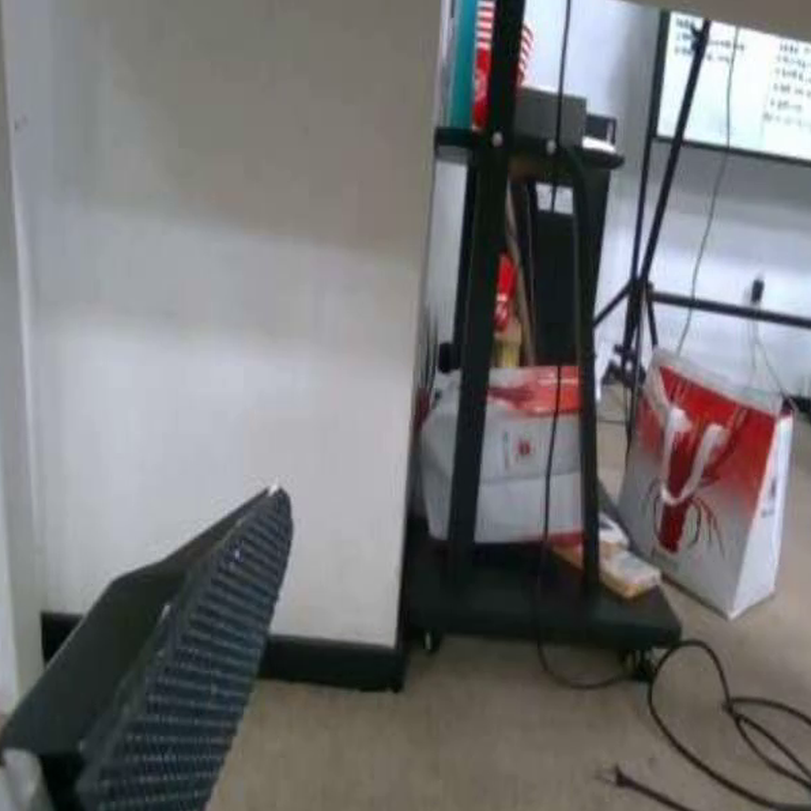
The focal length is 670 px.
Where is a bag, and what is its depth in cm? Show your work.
Pixel: (702, 500)
Edge pixels: (626, 470), (783, 500)
Size in the image = √((783 − 626)² + (500 − 470)²) = 160 px
Real size ≈ 29.6 cm
Depth = focal length × real size / size in the image = 670 × 29.6 / 160 = 124.0 cm
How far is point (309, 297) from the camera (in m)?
0.77
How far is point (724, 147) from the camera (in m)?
2.51
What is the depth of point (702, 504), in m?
1.21
